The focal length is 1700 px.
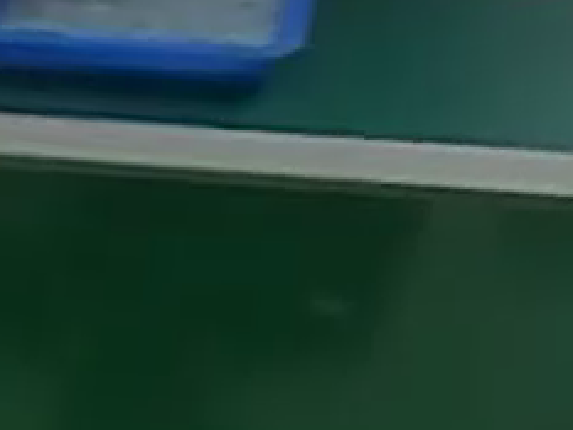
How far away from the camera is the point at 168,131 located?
77.1 centimetres

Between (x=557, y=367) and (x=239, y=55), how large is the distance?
404mm

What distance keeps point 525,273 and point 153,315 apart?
0.771ft

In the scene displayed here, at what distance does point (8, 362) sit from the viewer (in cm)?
114.0

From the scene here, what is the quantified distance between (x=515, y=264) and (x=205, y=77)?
305 millimetres

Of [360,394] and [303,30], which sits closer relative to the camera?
[303,30]

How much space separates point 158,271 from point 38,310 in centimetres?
9.8

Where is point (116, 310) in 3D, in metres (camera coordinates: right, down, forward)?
(-0.109, 0.062, 1.092)

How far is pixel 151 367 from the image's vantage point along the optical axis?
1138 mm

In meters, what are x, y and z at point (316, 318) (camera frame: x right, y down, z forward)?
(0.018, 0.066, 1.085)

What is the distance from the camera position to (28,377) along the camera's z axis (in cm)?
115.3

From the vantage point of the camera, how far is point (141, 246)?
1.028 m

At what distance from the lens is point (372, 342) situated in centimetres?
110.7

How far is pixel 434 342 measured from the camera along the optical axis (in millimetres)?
1097

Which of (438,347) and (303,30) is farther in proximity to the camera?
(438,347)

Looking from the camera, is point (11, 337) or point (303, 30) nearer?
point (303, 30)

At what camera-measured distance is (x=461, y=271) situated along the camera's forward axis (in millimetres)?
1043

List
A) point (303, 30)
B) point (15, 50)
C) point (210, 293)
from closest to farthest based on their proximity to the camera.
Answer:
point (15, 50) < point (303, 30) < point (210, 293)

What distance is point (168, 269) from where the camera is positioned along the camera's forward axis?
3.434 ft

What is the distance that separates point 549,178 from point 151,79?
0.615 ft

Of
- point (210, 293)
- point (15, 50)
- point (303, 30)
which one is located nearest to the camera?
point (15, 50)

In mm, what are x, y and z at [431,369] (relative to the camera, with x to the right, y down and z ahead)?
(93, 101, 1121)

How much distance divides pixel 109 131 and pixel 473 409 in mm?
464
